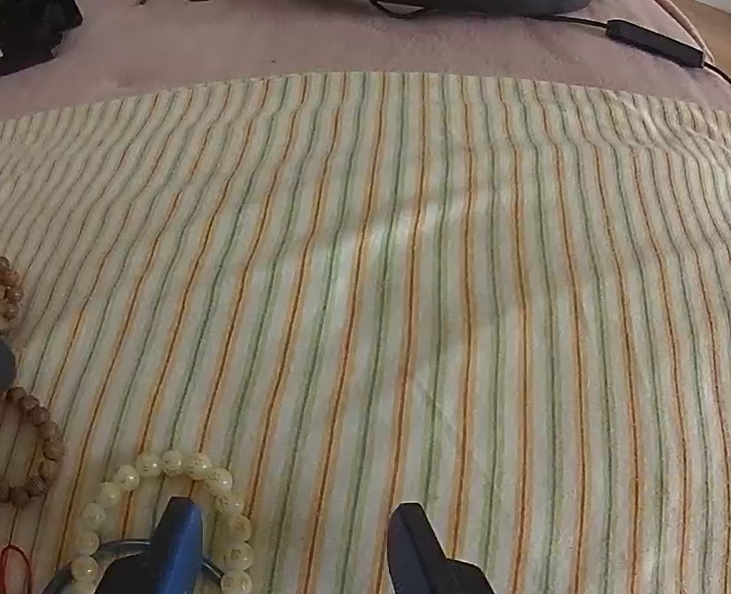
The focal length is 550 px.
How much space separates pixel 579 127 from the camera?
23.0 centimetres

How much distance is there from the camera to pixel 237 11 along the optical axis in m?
0.321

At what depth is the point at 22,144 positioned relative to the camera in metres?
0.239

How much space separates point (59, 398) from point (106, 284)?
0.046 metres

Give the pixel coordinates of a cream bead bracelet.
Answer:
(213, 508)

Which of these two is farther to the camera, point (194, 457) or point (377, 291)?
point (377, 291)

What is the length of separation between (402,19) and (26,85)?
0.793 ft

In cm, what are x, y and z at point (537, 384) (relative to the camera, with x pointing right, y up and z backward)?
(5.2, -2.5, -15.8)

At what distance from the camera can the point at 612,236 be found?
19.1 cm

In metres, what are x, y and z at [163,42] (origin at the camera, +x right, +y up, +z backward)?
(-0.119, 0.164, -0.300)

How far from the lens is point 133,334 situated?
168mm

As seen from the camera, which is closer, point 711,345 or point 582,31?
point 711,345

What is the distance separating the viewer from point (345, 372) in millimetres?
160

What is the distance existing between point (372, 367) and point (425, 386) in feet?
0.055

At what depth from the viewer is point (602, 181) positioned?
0.684ft

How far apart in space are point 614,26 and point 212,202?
11.05 inches

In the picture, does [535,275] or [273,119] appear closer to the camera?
[535,275]

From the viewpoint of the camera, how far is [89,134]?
0.778 ft
